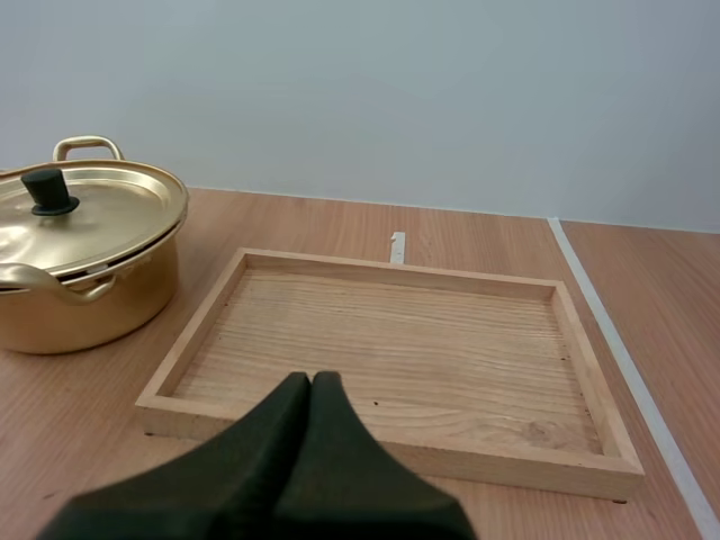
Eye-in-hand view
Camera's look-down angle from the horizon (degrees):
35
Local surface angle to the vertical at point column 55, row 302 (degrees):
26
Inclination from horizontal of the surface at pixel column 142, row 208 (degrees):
7
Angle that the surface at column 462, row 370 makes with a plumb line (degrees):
90
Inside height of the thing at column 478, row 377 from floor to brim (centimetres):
1.6
